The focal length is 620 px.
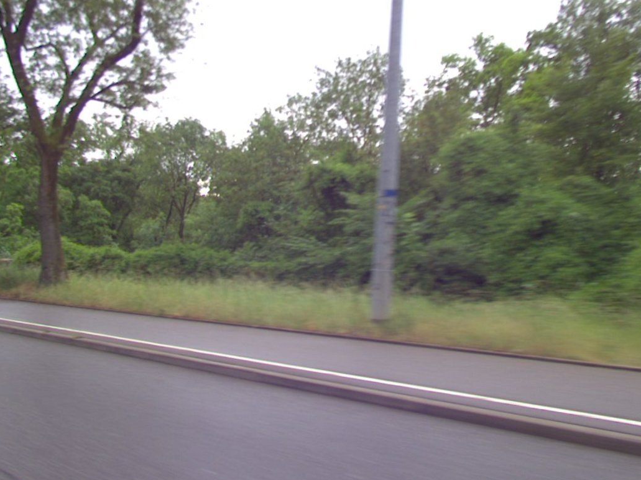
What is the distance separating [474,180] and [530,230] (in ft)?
6.17

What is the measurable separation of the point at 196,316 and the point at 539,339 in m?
6.62

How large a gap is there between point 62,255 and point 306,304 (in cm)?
954

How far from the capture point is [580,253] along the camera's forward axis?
12810 mm

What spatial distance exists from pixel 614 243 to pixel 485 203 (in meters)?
2.74

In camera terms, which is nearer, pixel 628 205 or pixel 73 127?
pixel 628 205

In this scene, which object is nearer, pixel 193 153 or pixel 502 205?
pixel 502 205

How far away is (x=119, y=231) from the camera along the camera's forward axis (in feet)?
214

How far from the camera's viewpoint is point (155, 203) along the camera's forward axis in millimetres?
65040

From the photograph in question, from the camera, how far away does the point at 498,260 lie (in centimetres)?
1276

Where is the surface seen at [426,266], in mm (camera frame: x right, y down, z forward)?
(2389, 574, 14029)

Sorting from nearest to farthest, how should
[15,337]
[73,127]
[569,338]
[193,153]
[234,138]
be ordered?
[569,338] → [15,337] → [73,127] → [234,138] → [193,153]

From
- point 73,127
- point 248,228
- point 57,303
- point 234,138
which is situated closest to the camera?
point 57,303

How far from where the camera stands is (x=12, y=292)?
17.7m

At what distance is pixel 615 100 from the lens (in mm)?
15554

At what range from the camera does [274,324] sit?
10900mm

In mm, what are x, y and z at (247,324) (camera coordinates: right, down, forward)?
(-1301, 1472, 11135)

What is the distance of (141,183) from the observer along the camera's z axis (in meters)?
56.7

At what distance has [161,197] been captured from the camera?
59527mm

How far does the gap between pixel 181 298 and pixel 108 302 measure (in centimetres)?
234

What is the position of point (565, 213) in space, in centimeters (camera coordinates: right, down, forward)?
(506, -54, 1282)

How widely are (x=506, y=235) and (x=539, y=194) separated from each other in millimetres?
1335

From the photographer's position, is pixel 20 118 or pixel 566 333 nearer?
pixel 566 333
